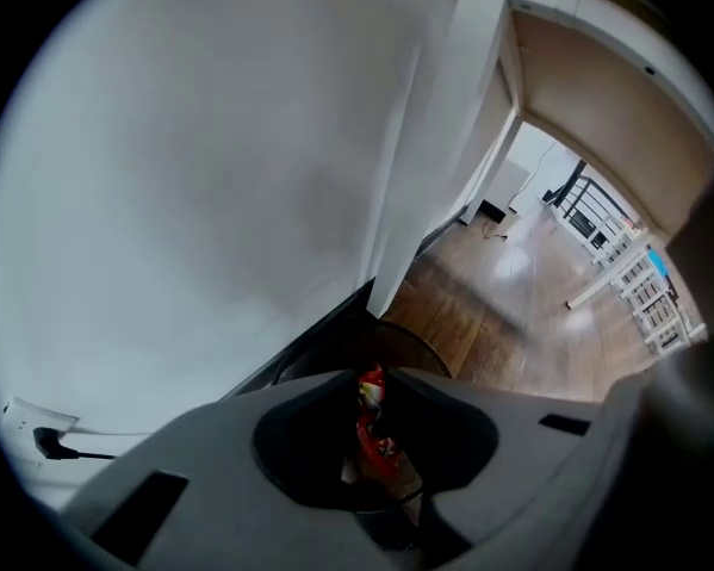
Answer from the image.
straight-line distance the dark bin at (413, 345) to the point at (465, 246) ... 674 millimeters.
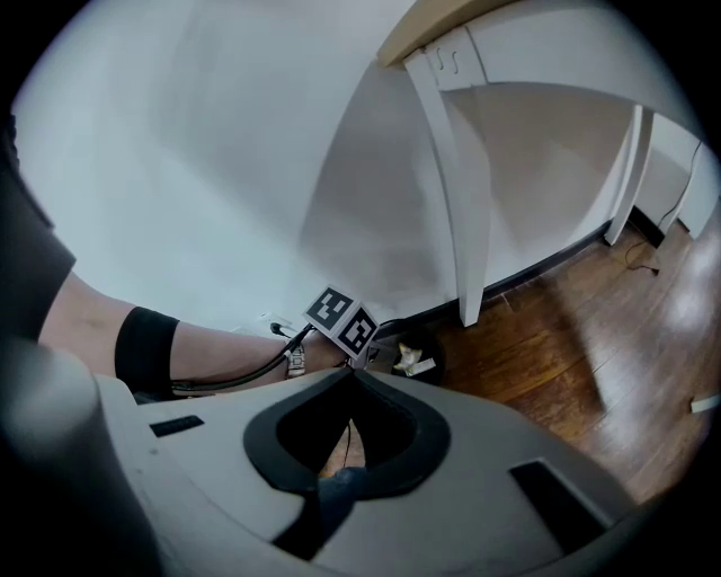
straight-line distance the point at (291, 272) to the point at (316, 168) ... 234 millimeters.
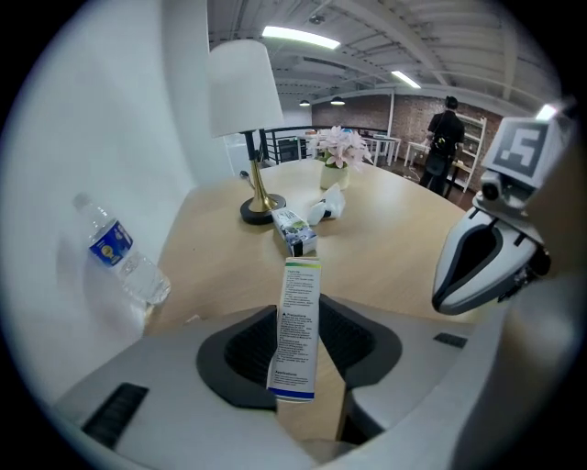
straight-line distance the point at (349, 317) to the slim white box at (298, 321) ... 44 millimeters.
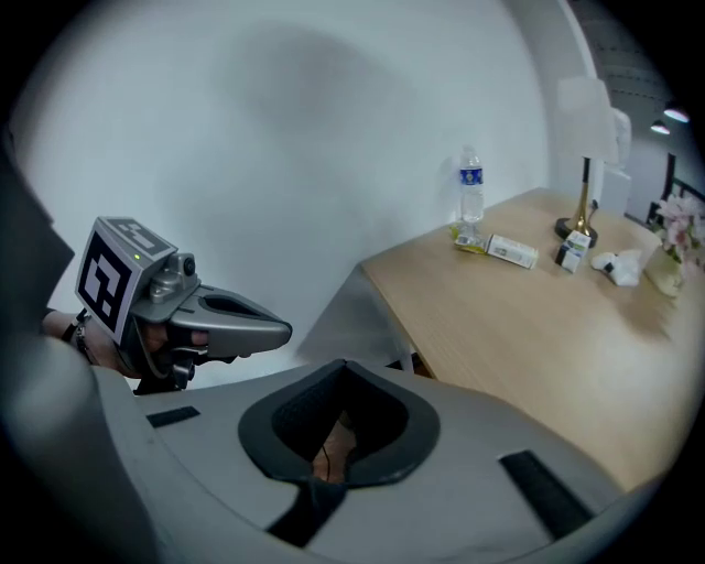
straight-line distance the point at (297, 140) to the point at (472, 386) ... 521 millimeters.
